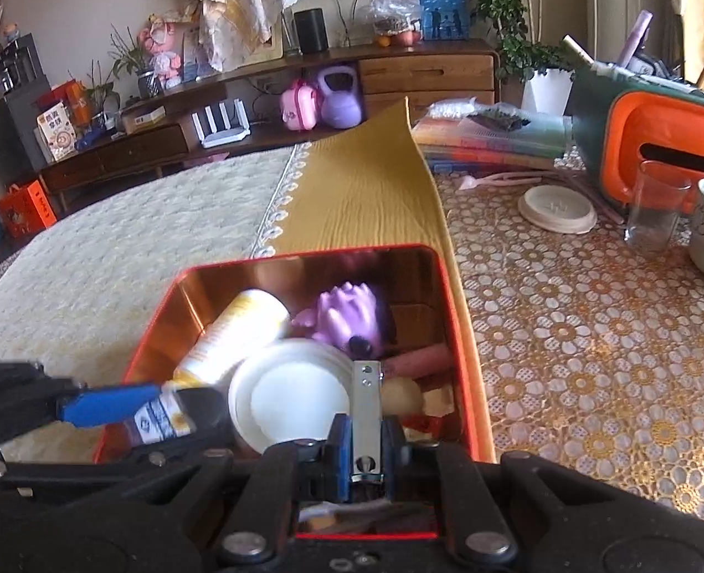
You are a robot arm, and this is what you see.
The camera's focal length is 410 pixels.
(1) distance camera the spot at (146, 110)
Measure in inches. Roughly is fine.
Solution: 68 in.
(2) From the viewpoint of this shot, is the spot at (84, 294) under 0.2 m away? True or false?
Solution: False.
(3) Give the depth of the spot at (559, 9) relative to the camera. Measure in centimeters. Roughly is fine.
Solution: 120 cm.
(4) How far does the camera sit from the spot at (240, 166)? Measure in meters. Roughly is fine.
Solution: 0.59 m.
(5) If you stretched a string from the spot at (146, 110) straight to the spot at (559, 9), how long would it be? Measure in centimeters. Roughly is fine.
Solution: 189 cm.
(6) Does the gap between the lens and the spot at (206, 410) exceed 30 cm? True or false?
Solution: False.
